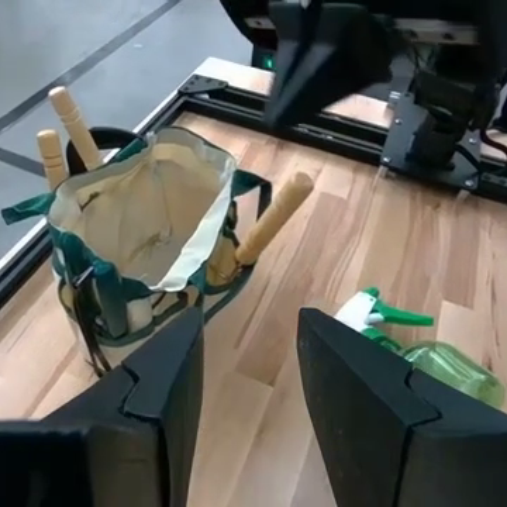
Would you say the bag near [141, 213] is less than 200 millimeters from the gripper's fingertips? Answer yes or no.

No.

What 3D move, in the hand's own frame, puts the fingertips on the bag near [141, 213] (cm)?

8.5 centimeters left, then 6.4 centimeters down, then 36.7 centimeters forward.

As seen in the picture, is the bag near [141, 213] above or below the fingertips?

Above.

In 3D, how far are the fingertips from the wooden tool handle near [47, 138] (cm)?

31.3 centimeters.

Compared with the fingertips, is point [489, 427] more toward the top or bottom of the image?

Bottom.

